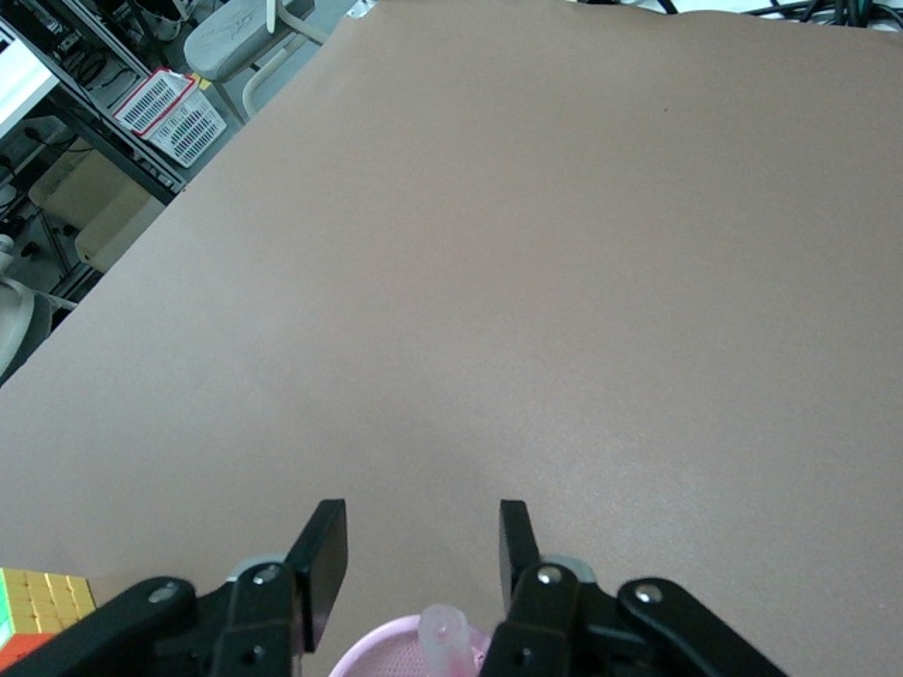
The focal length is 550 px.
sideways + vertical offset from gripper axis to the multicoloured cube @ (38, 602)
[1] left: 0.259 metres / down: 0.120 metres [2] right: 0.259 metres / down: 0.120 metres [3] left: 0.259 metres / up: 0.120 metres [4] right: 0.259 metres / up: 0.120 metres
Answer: [1]
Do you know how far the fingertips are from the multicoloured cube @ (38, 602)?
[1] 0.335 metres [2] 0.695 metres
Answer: [1]
